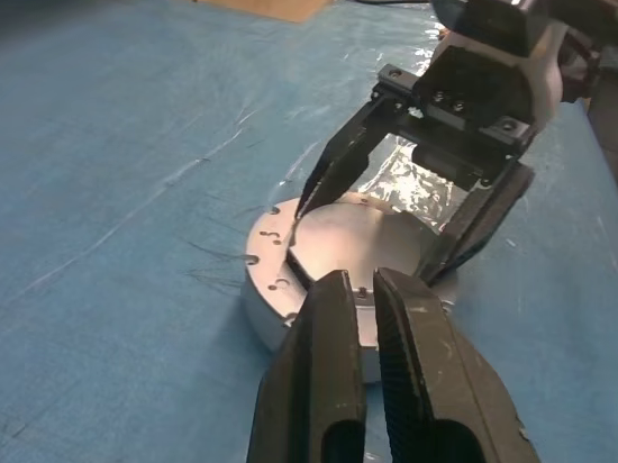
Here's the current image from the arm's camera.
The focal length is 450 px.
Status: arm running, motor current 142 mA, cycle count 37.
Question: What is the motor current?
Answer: 142 mA

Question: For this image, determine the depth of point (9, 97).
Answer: About 34.2 cm.

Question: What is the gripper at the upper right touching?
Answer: A round metal part

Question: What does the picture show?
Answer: Two robot grippers are at a round silver-grey metal part on a blue surface.

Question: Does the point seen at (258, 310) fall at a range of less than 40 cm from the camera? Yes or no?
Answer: yes

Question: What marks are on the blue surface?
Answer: It has pale streaks and some thin dark lines.

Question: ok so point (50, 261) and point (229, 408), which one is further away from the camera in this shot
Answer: Looks like point (50, 261).

